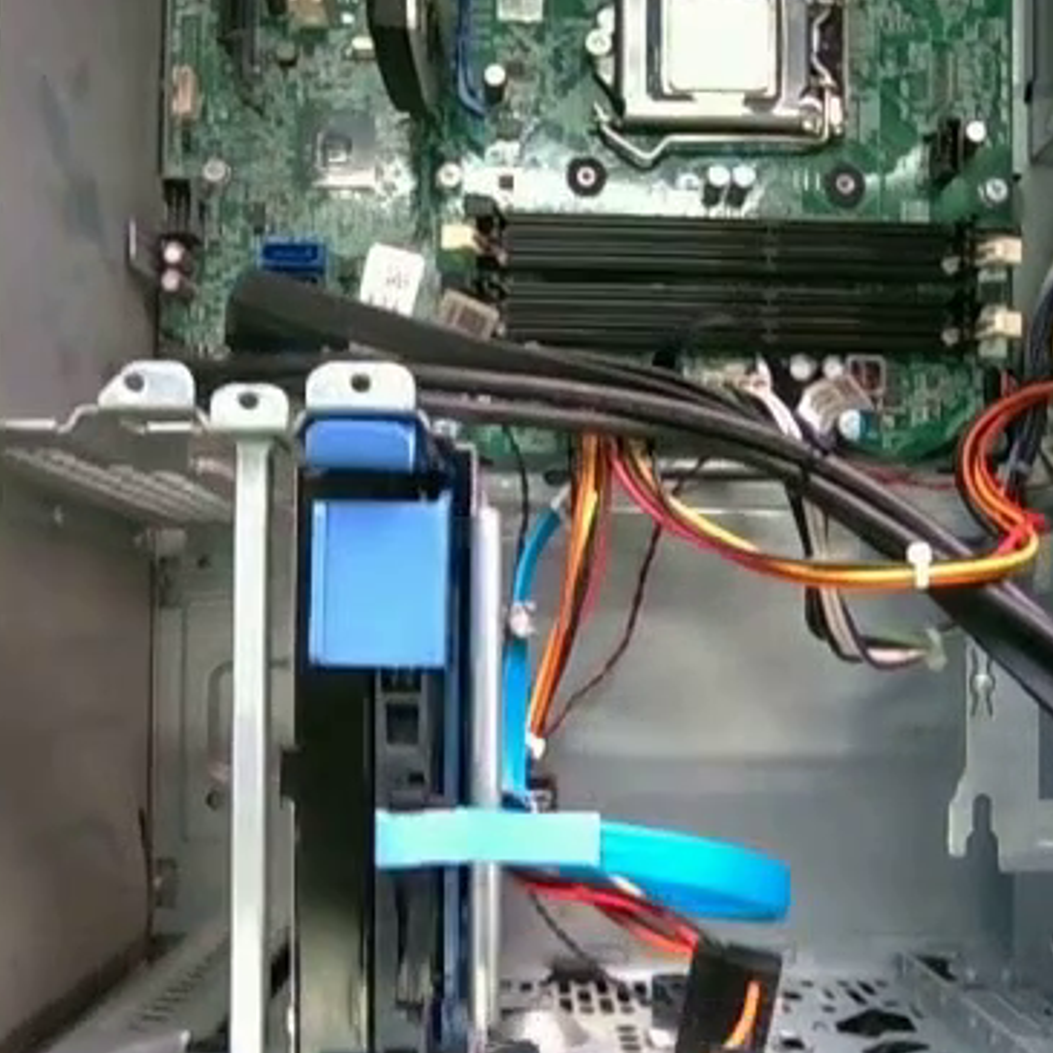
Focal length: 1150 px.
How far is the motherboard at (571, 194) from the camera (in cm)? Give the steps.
Real size ~ 24.0 cm
Opposite edges: (166, 190), (1008, 199)
Apparent size = sqrt((1008 - 166)**2 + (199 - 190)**2) = 842 px
Distance from the camera = focal length * real size / apparent size = 1150 * 24.0 / 842 = 32.8 cm
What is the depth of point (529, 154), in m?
0.326
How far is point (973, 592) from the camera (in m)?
0.245
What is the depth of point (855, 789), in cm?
34.3
